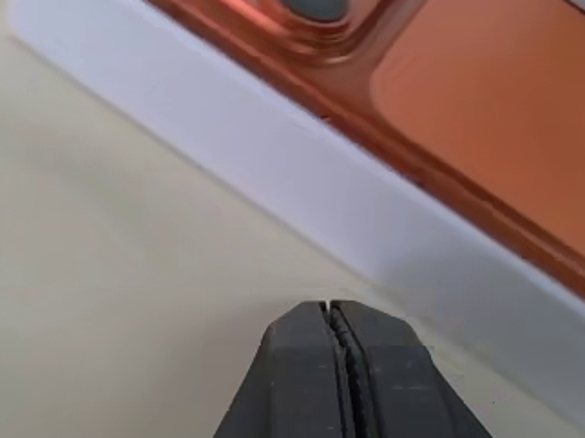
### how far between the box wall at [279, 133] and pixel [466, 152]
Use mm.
28

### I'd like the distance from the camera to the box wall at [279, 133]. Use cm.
11

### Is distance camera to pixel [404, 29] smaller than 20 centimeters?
yes

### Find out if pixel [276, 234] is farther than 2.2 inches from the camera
yes

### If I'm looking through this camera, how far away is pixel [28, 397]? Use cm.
8

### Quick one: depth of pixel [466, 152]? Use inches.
4

